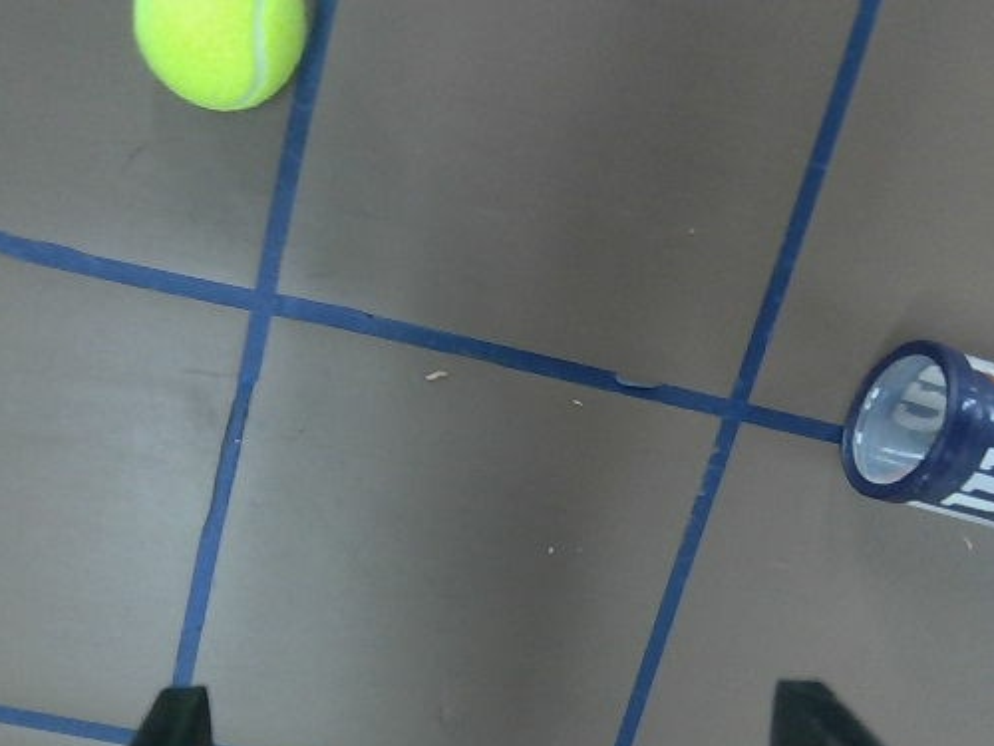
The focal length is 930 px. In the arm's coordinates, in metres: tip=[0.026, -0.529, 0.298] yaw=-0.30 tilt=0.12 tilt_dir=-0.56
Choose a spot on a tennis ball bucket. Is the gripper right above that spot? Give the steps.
Tennis ball bucket: at (945, 426)
Where the gripper would land: (391, 408)
Offset right in the picture ≈ 0.234 m
Offset up in the picture ≈ -0.003 m
Picture right, in the arm's axes = (cos(yaw), sin(yaw)) = (cos(-0.30), sin(-0.30)) = (0.955, -0.296)
Picture up, in the arm's axes = (-sin(yaw), cos(yaw)) = (0.296, 0.955)
Move = offset right * picture right + offset up * picture up = 0.234 * (0.955, -0.296) + (-0.003) * (0.296, 0.955) = (0.223, -0.072) m
Goal = tip + move = (0.026, -0.529) + (0.223, -0.072) = (0.249, -0.601) m
Length of the move = sqrt(0.223^2 + (-0.072)^2) = 0.234 m
Lined up (within 0.02 m)? 0.234 >= 0.02, so no
